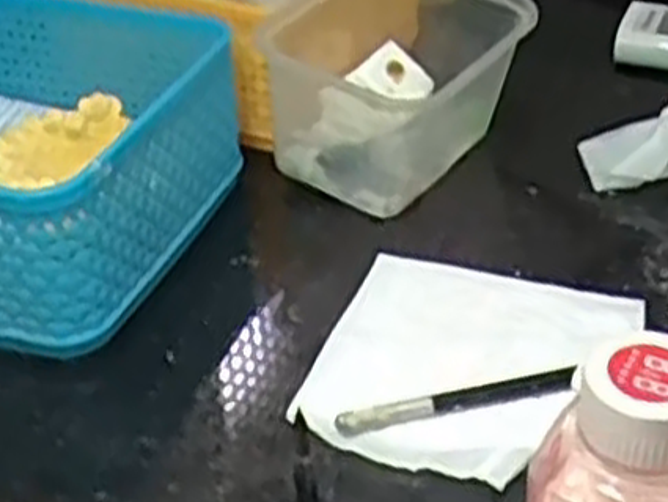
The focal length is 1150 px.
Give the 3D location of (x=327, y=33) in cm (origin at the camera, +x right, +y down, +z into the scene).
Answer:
(-0.3, -9.1, 47.9)

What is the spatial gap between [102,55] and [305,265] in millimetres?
121

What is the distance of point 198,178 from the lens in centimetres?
41.5

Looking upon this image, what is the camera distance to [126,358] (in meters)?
0.373

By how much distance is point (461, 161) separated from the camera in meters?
0.458

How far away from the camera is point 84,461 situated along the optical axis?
1.102 ft

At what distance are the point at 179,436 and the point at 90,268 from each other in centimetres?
5.9

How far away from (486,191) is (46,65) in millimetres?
183

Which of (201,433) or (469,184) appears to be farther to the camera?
(469,184)

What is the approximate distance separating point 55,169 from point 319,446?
148 millimetres

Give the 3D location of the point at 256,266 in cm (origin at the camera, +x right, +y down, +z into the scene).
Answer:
(-2.7, 0.5, 41.1)

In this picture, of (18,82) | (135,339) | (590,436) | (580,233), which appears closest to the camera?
(590,436)

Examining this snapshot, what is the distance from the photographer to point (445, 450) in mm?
322

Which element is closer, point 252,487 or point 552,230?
point 252,487

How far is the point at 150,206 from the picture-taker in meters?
0.383

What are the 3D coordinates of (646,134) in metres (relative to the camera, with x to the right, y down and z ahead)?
(0.118, -0.044, 0.431)

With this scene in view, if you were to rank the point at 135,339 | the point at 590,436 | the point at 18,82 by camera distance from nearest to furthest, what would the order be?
the point at 590,436
the point at 135,339
the point at 18,82

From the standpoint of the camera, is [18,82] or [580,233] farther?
[18,82]

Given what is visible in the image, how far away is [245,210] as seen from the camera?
17.20 inches

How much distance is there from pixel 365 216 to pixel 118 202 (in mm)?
104

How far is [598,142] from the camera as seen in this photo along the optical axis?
44.1cm

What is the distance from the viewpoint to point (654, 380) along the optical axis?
25.1 centimetres
